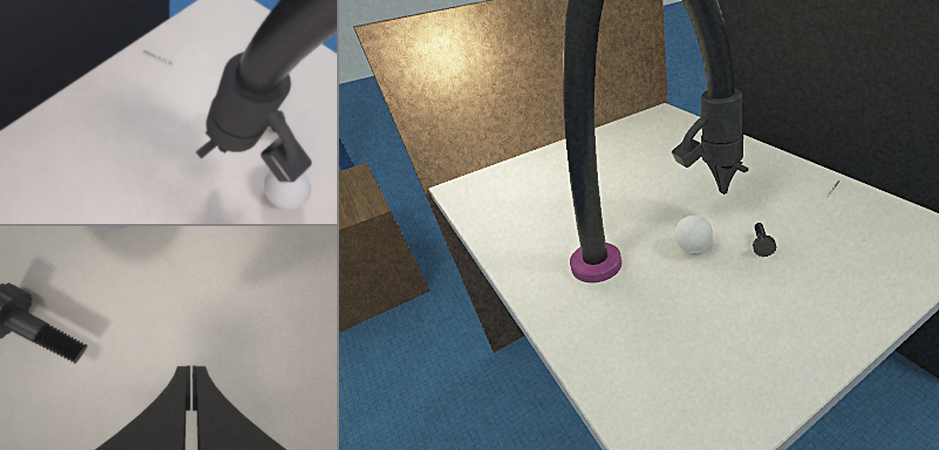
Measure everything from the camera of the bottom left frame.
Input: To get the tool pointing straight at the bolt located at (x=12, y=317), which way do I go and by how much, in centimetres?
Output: left by 11.6 cm / up by 1.5 cm
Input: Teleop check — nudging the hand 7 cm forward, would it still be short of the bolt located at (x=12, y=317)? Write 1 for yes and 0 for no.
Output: 0
